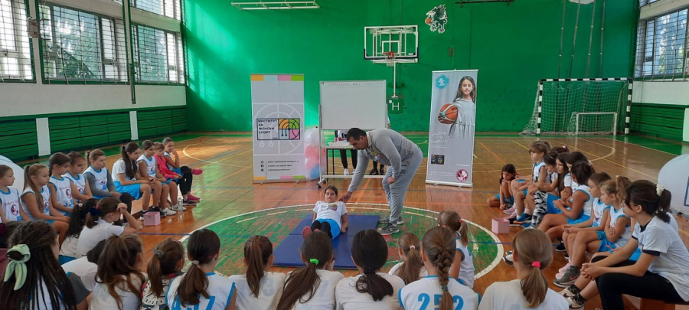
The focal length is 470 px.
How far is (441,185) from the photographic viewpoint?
8.34m

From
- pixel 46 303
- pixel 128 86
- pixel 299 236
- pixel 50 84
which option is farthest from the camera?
pixel 128 86

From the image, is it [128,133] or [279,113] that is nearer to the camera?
[279,113]

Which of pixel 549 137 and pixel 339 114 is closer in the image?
pixel 339 114

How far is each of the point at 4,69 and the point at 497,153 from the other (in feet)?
39.4

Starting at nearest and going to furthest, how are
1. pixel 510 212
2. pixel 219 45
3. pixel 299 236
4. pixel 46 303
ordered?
pixel 46 303 < pixel 299 236 < pixel 510 212 < pixel 219 45

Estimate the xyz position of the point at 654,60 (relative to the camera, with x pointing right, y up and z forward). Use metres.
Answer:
(10.06, 3.05, 15.23)

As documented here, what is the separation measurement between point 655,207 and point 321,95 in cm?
648

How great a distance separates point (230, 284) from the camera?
270 centimetres

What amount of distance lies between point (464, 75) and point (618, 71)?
11.5 metres

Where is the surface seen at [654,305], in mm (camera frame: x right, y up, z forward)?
(2108, -1019, 3191)

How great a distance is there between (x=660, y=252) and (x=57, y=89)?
13.5 metres

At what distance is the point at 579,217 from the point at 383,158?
2153 mm

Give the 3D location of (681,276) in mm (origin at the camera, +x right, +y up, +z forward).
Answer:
(2100, -758, 2926)

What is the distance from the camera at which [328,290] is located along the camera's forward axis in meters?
2.62

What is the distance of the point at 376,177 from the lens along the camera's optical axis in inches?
360

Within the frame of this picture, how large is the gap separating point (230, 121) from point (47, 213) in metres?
14.1

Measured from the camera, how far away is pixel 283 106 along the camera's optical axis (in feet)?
28.3

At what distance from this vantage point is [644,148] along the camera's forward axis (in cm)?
1250

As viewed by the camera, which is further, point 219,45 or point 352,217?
point 219,45

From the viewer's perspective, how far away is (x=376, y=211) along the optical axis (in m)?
6.68

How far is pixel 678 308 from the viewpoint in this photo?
3.52 m

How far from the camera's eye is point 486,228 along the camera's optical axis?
5.77 meters
